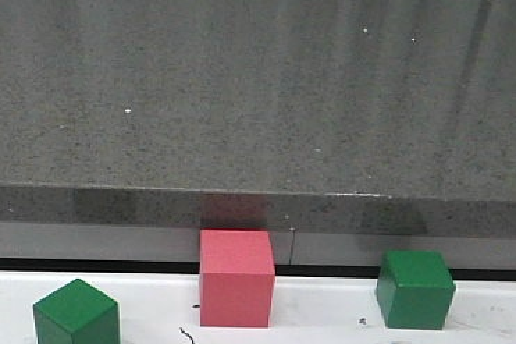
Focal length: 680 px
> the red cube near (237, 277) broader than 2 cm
Yes
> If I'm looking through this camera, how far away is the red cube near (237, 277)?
Its depth is about 55.0 cm.
